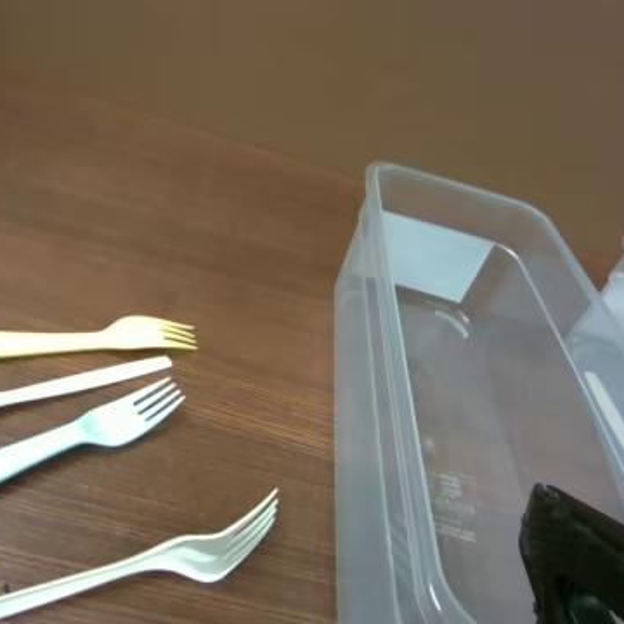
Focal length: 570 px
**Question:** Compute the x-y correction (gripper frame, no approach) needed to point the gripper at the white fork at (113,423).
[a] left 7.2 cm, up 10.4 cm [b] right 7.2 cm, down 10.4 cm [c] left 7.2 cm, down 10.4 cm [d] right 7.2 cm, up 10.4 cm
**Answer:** [c]

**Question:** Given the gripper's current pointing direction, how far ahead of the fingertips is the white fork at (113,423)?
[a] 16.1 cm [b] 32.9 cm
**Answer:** [a]

